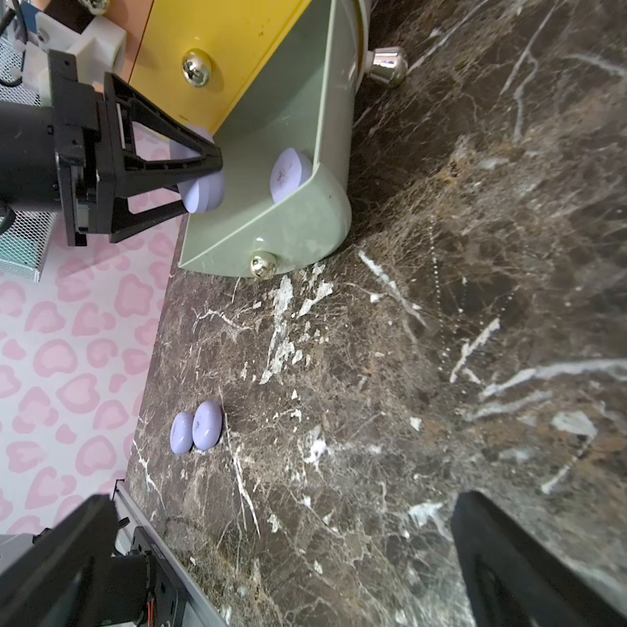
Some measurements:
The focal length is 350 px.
Q: Left or right of the claw is the metal knob at pixel (197, 66)?
A: left
Q: Robot, how far forward along the gripper's axis is the metal knob at pixel (197, 66) from your fingertips? [centimeters]
A: 24.1
